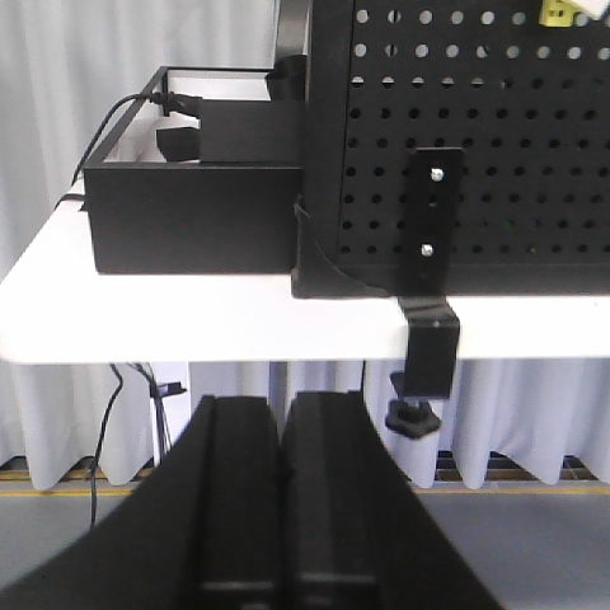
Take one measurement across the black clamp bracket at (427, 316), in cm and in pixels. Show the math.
Real span ≈ 17.9 cm
Edges: (417, 437), (442, 149)
Span in the image = √((442 − 417)² + (437 − 149)²) = 289 px
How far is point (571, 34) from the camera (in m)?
0.326
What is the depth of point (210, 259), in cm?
41.1
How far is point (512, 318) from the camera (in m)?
0.380
